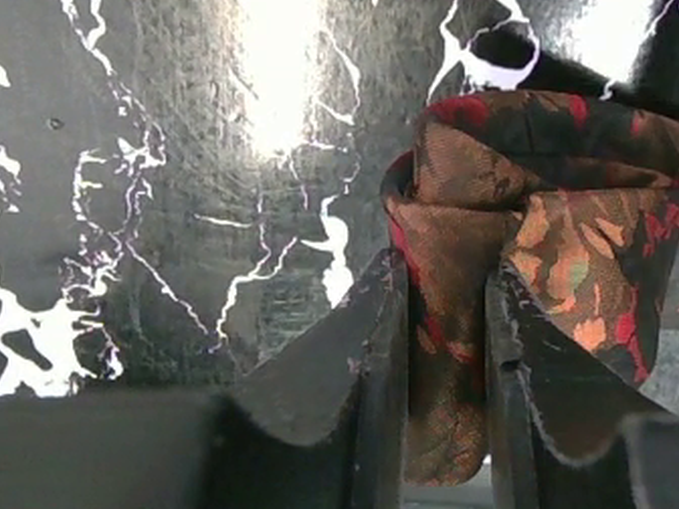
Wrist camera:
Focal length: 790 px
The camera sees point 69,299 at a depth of 25.4 centimeters.
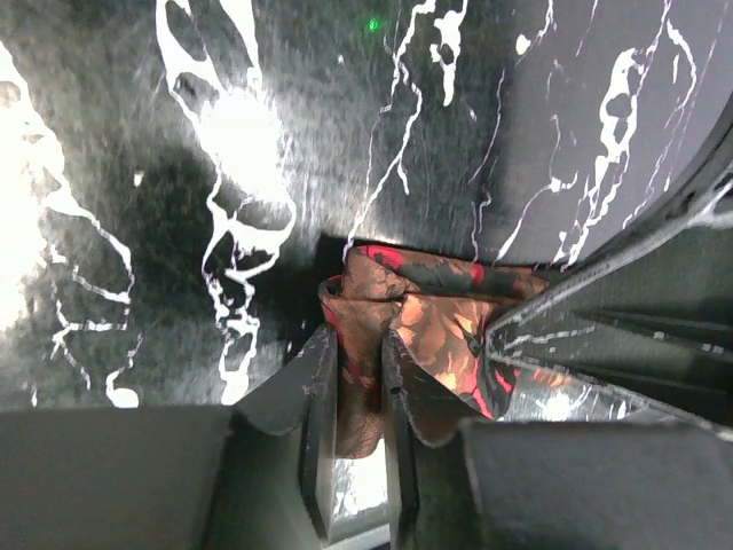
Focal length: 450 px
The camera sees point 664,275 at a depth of 12.6 centimeters.
